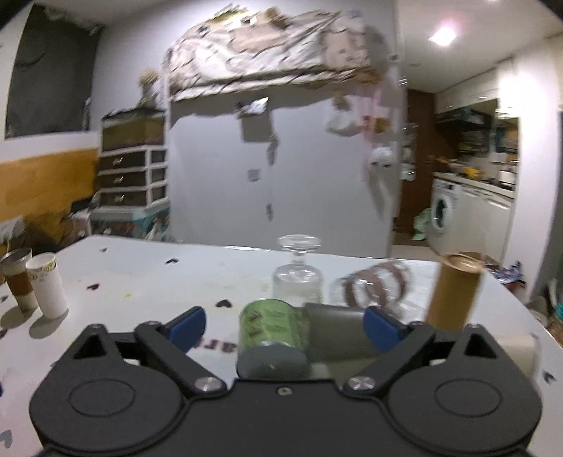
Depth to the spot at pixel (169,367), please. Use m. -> roughly 0.061 metres
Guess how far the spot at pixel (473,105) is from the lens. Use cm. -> roughly 173.8 centimetres
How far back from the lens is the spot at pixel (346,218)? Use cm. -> roughly 113.9 centimetres
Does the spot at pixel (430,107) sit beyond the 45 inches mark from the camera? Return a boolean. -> true
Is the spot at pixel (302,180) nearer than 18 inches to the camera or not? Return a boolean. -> false
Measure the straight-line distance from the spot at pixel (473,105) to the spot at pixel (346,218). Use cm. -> roughly 200.2 centimetres
